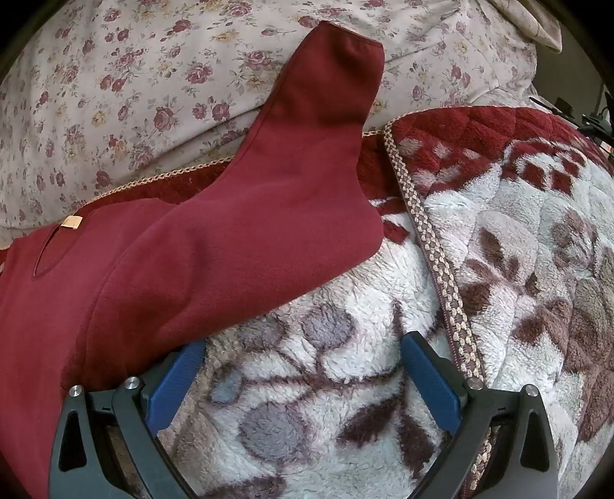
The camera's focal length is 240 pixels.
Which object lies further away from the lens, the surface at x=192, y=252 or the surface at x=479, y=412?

the surface at x=192, y=252

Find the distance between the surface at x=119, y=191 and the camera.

approximately 213 millimetres

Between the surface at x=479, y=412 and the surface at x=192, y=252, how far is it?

approximately 133 millimetres

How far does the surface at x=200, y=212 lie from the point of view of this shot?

approximately 118 millimetres

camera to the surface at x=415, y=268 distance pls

approximately 135 millimetres

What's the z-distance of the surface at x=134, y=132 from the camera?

approximately 184 millimetres

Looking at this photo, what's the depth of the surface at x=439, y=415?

approximately 63 millimetres

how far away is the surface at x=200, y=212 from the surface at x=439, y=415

approximately 147 millimetres

